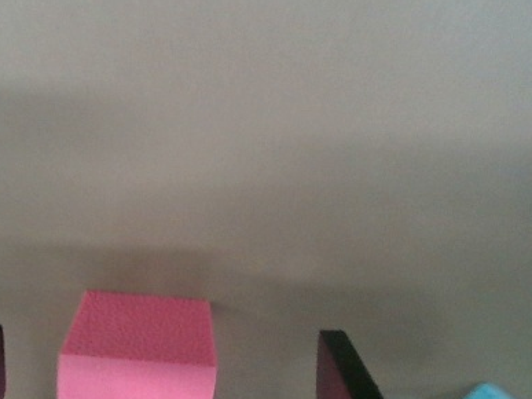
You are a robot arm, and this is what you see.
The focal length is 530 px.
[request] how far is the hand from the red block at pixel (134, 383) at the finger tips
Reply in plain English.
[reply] The separation between the fingertips and the red block at pixel (134, 383) measures 1.4 cm.
